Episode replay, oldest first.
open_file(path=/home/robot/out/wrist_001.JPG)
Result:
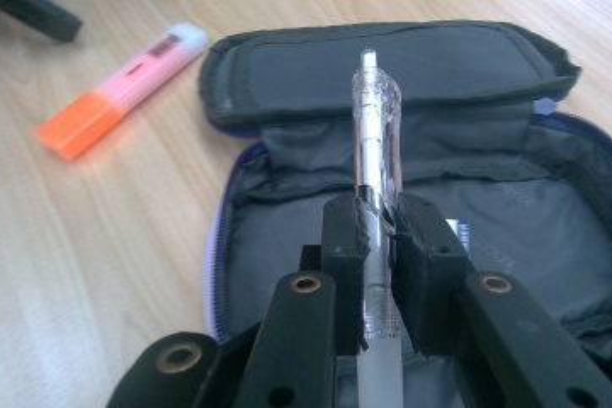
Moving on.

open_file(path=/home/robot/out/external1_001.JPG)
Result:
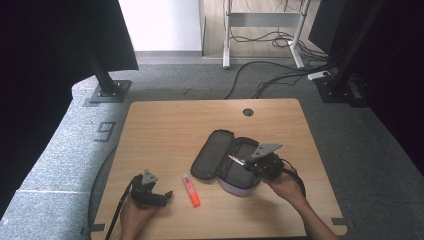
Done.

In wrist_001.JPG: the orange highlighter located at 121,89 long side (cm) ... 12
